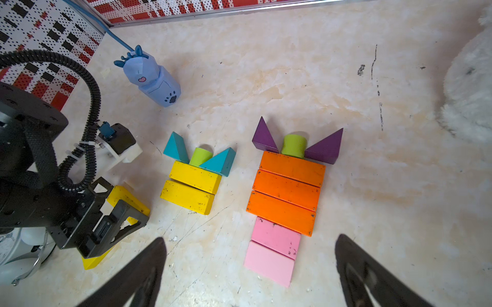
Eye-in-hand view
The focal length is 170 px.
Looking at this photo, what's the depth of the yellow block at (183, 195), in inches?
~10.9 inches
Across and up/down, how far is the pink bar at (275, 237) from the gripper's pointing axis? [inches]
Right: 1.4 inches; down: 4.1 inches
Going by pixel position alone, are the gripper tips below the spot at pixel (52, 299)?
No
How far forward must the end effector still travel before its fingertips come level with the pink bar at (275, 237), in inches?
~3.5 inches
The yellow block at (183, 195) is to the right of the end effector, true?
No
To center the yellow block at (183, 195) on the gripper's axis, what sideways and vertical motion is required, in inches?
Left: 4.1 inches; down: 3.7 inches
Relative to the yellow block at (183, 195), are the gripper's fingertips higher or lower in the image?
Lower
